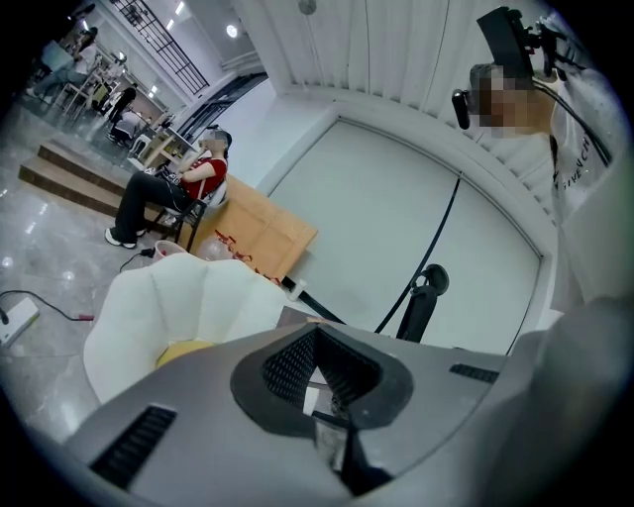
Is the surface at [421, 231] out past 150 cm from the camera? nope
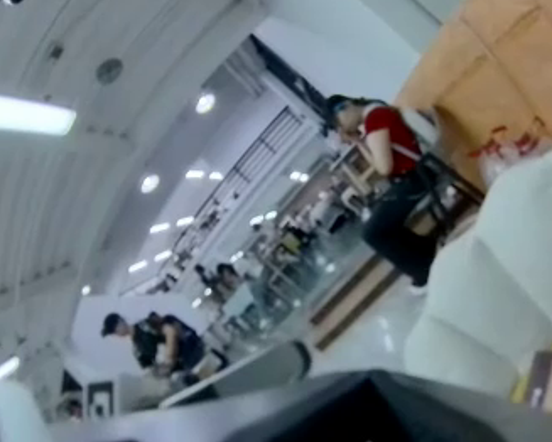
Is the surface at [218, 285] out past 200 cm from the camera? yep
